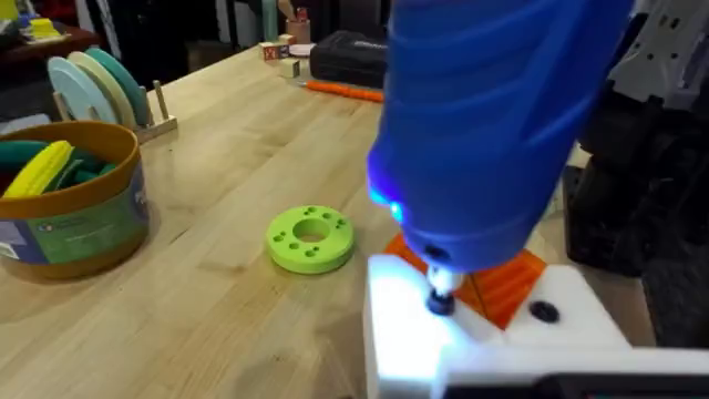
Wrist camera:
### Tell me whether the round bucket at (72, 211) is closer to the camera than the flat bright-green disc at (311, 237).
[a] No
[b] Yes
[b]

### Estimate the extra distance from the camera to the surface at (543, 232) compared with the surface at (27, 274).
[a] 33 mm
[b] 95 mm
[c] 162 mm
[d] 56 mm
[b]

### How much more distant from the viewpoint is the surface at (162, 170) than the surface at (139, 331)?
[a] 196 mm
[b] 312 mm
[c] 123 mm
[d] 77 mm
[a]

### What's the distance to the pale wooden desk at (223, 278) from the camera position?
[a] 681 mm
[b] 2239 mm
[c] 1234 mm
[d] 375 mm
[d]

